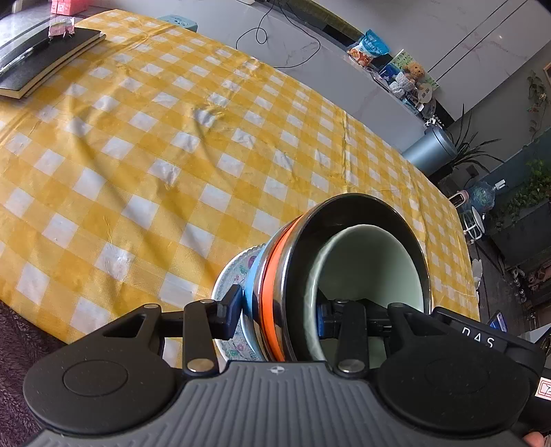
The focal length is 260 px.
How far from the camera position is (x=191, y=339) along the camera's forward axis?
72 millimetres

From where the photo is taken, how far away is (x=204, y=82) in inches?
13.63

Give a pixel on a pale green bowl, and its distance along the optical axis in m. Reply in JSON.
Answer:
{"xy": [368, 265], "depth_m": 0.165}

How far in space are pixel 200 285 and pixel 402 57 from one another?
72.13 inches

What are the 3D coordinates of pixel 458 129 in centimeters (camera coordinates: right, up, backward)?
(146.1, 80.9, -156.8)

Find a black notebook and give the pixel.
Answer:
(37, 65)

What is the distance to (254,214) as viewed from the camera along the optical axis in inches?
11.10

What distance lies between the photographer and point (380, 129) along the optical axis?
1.55 meters

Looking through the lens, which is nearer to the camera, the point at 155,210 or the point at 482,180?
the point at 155,210

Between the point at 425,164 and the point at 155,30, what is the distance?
163.8 centimetres

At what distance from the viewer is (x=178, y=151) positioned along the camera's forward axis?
0.27m

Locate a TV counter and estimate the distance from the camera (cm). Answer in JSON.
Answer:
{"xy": [327, 38], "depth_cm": 128.3}

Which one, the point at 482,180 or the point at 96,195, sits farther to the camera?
the point at 482,180

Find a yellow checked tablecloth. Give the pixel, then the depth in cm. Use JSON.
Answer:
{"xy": [172, 155], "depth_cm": 26.1}

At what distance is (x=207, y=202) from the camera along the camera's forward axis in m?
0.26

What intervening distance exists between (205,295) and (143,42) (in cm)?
45.2

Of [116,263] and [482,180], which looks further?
[482,180]

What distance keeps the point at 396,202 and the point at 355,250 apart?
368 mm

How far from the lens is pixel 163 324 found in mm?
89

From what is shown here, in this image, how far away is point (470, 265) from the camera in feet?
1.92

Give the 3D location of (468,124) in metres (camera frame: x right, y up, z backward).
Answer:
(1.527, 0.838, -1.489)
